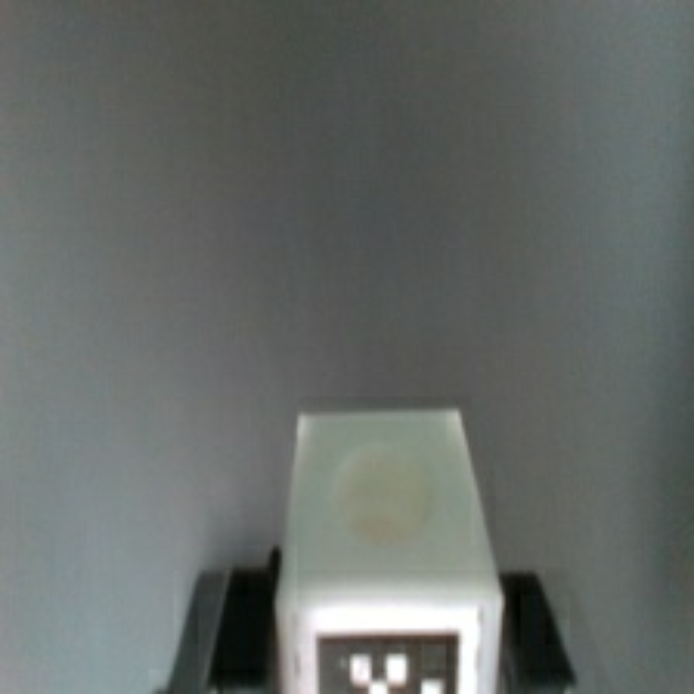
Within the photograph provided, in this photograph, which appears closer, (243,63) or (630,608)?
(243,63)

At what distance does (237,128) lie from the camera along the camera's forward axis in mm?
123

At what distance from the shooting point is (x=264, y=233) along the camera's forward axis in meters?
0.13

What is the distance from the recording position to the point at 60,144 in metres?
0.12

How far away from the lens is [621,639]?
0.503ft

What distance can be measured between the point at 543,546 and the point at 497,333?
4.3 centimetres

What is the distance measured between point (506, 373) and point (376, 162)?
0.05 m

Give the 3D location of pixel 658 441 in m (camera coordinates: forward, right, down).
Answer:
(0.137, 0.086, 0.016)

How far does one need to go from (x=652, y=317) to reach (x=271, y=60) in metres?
0.10

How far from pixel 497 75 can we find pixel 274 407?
0.08 metres

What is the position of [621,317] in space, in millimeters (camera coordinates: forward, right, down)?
(130, 71, -4)

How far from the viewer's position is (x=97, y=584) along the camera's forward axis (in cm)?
15.7

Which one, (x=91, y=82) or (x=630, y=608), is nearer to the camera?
(x=91, y=82)

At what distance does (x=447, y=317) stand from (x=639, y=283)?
1.94 inches

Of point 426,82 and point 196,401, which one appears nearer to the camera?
point 426,82

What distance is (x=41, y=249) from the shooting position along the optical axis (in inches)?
5.20

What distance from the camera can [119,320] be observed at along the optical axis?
13.6 cm

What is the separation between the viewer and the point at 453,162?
0.12 m

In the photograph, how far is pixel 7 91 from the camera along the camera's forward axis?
123 millimetres

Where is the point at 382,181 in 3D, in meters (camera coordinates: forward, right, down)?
(0.124, 0.008, -0.023)

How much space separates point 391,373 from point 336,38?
2.04 inches
